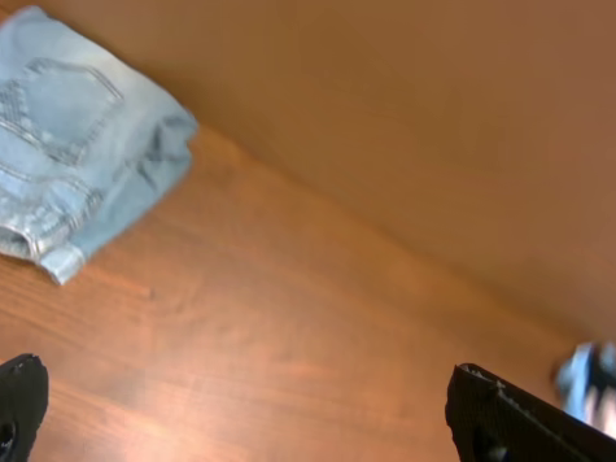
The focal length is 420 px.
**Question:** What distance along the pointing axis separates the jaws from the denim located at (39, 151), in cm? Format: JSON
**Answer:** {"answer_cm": 36.6}

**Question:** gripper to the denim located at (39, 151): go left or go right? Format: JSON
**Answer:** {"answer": "left"}

